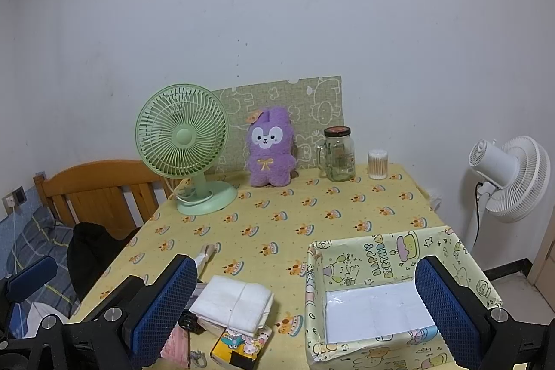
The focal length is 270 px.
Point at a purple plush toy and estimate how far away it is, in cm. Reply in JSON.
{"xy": [272, 162], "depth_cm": 71.3}
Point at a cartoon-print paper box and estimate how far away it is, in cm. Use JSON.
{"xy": [377, 259], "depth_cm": 33.1}
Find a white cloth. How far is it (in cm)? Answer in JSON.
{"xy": [239, 306], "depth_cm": 28.6}
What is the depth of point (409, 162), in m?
0.828
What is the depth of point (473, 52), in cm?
66.7
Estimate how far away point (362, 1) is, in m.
0.628
